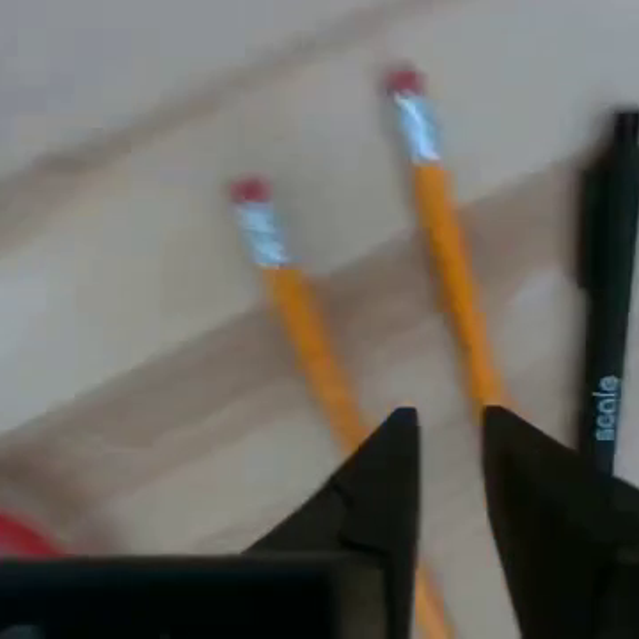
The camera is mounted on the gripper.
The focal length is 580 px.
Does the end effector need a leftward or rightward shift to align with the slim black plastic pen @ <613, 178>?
Right!
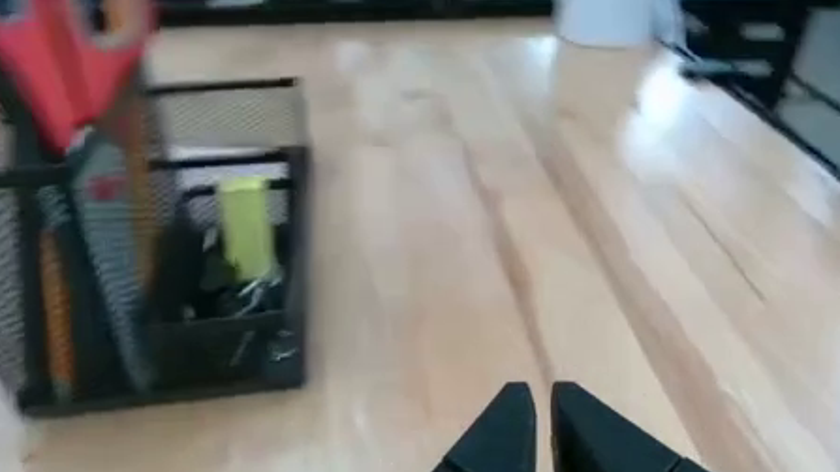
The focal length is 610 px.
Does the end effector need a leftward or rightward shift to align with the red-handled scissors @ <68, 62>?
Left!
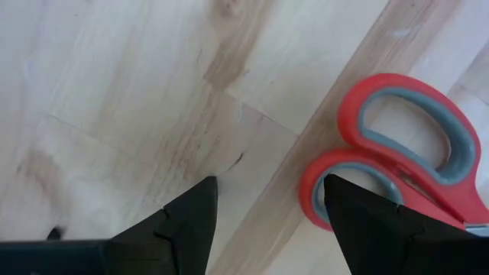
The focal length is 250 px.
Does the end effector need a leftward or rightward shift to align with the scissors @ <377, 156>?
Right!
